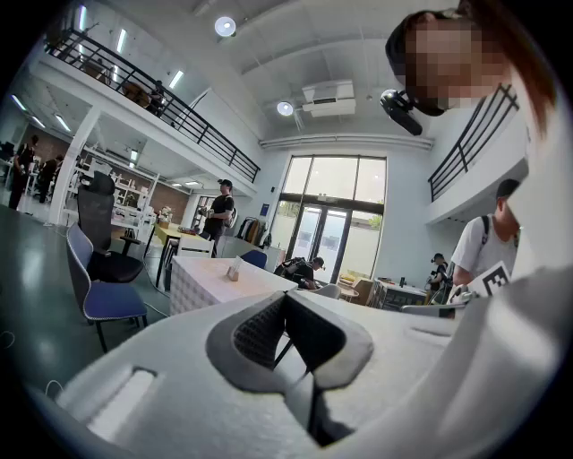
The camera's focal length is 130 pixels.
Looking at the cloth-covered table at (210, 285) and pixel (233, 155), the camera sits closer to the cloth-covered table at (210, 285).
